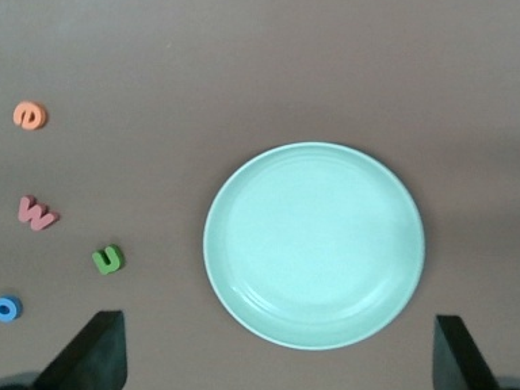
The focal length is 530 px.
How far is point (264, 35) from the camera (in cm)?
46.8
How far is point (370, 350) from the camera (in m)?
0.52
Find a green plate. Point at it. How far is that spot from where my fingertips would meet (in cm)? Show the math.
Where the fingertips would meet: at (284, 327), depth ≈ 16.4 cm
Green plate: at (313, 245), depth ≈ 49.6 cm
Ahead = object depth - fingertip depth = 49.6 - 16.4 = 33.2 cm
Right of the fingertips ≈ 0.6 cm
Down from the fingertips ≈ 4.4 cm
Straight-line distance = √(ahead² + right² + down²) = √(33.2² + 0.6² + 4.4²) = 33.5 cm
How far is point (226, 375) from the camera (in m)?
0.53
